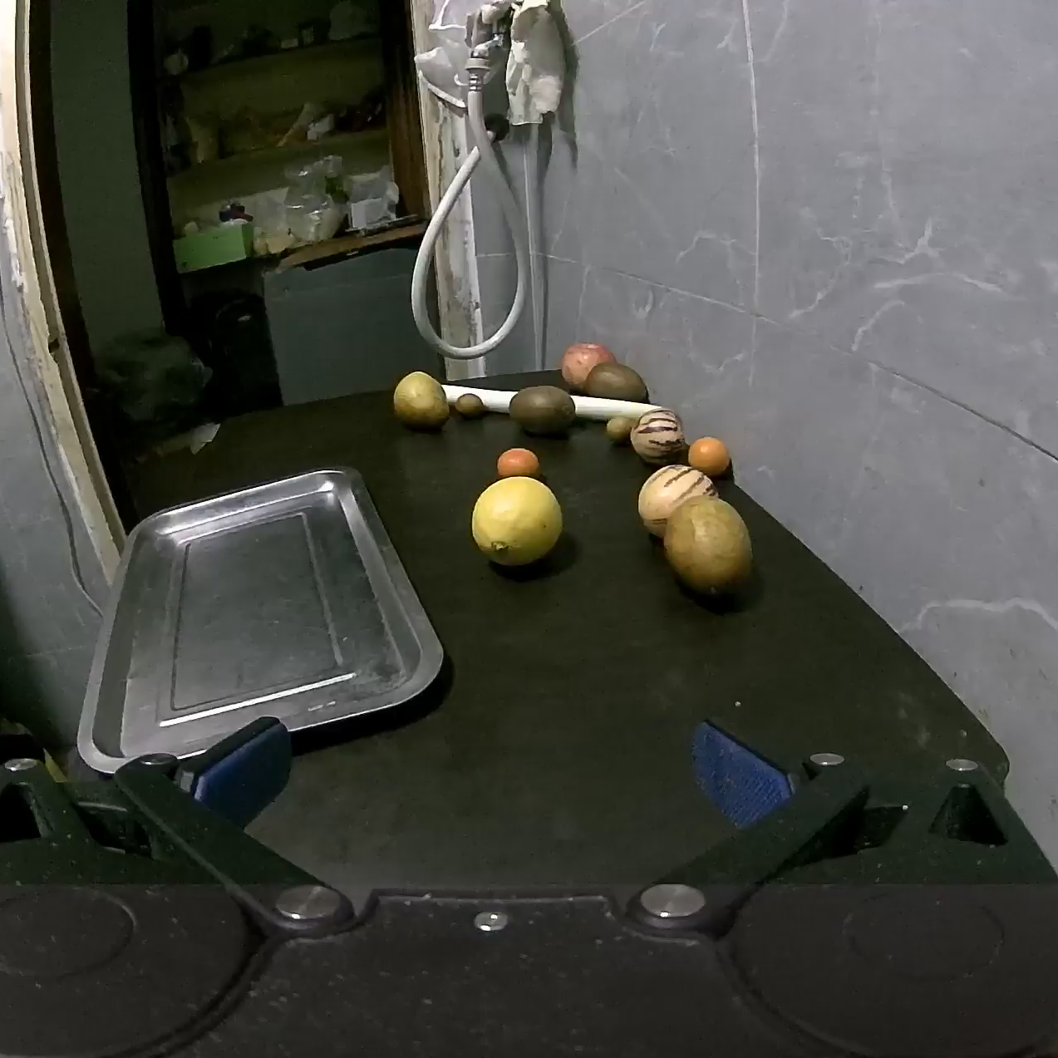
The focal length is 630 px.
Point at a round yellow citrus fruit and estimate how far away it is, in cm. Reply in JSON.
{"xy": [517, 523], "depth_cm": 38.0}
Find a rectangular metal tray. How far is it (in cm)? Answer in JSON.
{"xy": [259, 614], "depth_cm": 38.6}
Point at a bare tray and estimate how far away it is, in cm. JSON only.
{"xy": [401, 656], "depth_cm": 34.0}
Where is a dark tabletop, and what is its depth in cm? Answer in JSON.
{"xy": [608, 681], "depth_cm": 31.9}
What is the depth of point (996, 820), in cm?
6.3
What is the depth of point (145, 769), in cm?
8.5
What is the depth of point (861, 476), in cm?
34.5
